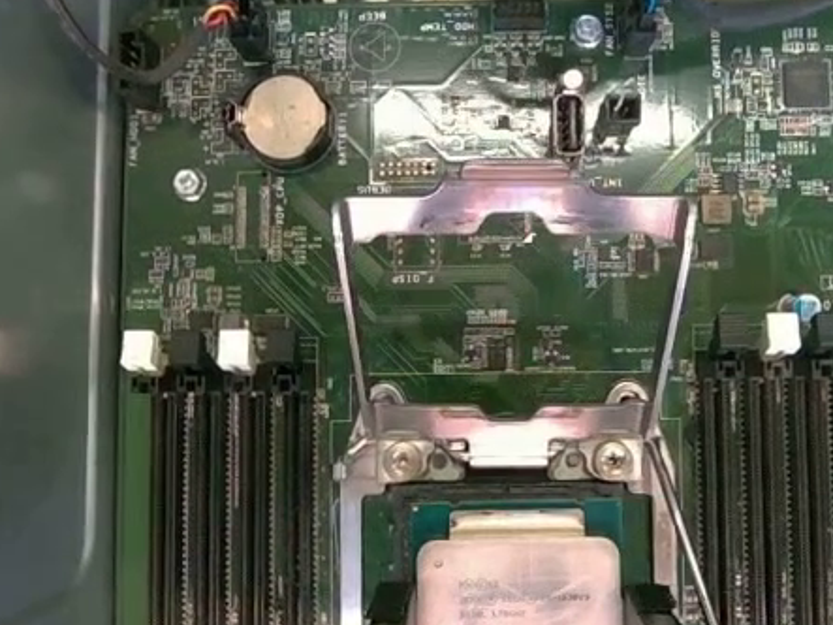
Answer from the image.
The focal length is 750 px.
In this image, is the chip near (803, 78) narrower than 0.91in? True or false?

True

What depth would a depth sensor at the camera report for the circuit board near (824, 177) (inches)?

About 6.8in

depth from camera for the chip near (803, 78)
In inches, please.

About 6.9in

